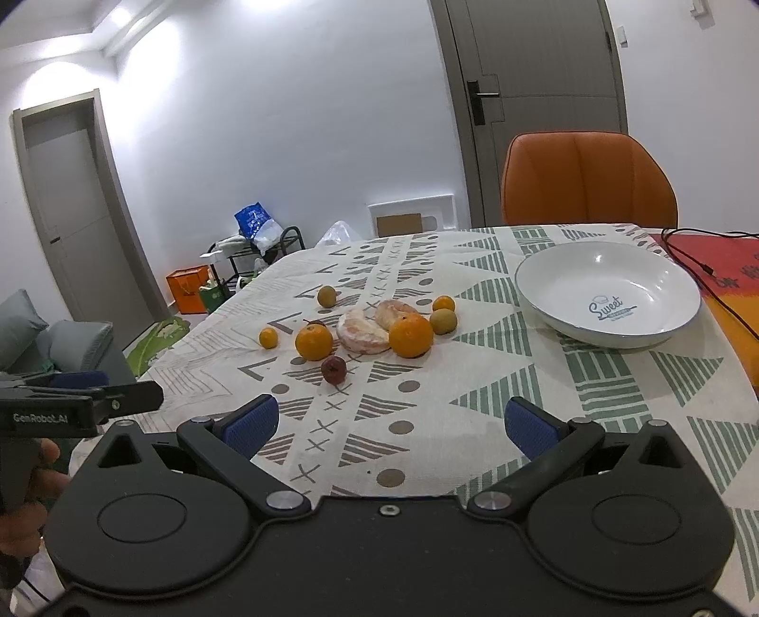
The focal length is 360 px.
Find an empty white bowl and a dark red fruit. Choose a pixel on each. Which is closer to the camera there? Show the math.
Empty white bowl: at (536, 280), depth ≈ 36.4 cm
Dark red fruit: at (333, 369), depth ≈ 31.6 cm
Comparison: 31.6 < 36.4
Answer: dark red fruit
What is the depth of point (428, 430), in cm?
24.9
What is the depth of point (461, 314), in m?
0.377
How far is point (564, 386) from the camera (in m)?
0.256
